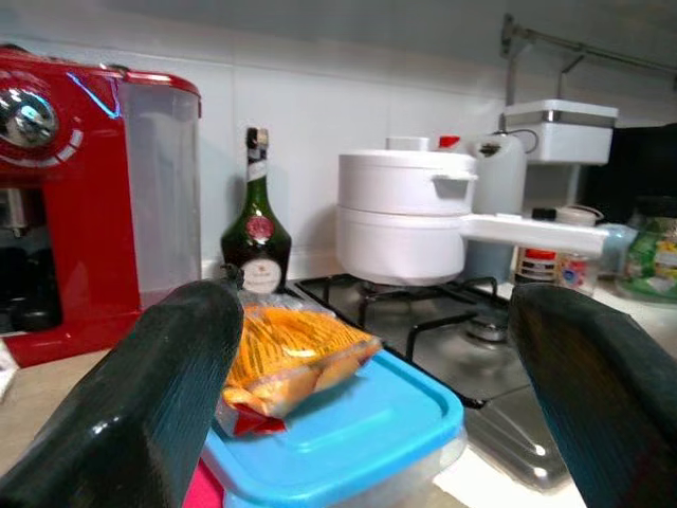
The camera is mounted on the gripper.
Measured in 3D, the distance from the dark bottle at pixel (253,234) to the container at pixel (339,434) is 40.2 centimetres.
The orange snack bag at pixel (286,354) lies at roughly 21.5 centimetres from the camera.
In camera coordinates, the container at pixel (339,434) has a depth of 21.0 centimetres.
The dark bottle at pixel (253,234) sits 57.7 centimetres from the camera.
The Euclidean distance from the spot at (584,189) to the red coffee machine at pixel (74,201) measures 108.1 centimetres.
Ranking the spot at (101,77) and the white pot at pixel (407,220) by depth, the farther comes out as the white pot at pixel (407,220).
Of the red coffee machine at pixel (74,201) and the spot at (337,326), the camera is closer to the spot at (337,326).
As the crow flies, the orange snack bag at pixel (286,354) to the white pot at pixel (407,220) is 35.3 centimetres.
